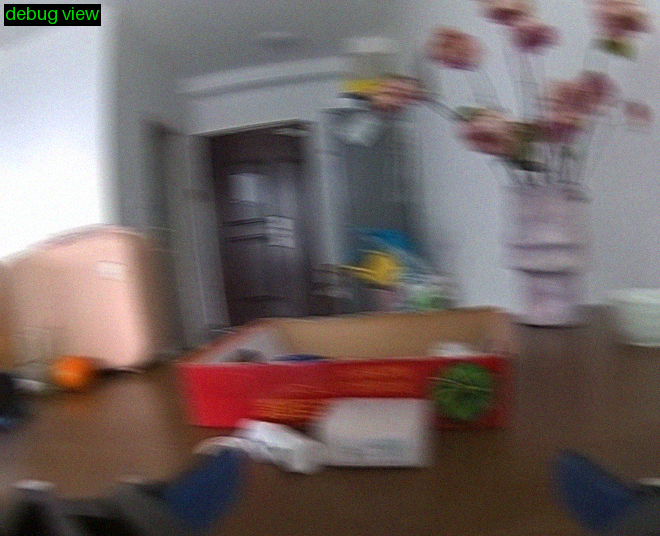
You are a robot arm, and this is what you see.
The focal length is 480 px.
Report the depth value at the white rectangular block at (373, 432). Its depth is about 35.3 centimeters.
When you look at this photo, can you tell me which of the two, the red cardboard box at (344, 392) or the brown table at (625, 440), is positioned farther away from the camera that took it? The red cardboard box sits farther back.
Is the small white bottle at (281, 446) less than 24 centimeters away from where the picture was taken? no
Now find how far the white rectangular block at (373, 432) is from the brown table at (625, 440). My estimate is 21.3 centimeters.
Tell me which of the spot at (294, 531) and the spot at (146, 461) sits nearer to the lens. The spot at (294, 531) is closest.
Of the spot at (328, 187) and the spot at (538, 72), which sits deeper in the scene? The more distant is the spot at (328, 187).
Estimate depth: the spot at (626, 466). Around 28.7 centimeters.
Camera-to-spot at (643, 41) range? It's about 66.4 centimeters away.
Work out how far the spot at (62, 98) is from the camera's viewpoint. About 281.7 centimeters.
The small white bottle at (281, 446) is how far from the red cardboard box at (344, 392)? Estimated: 8.8 centimeters.
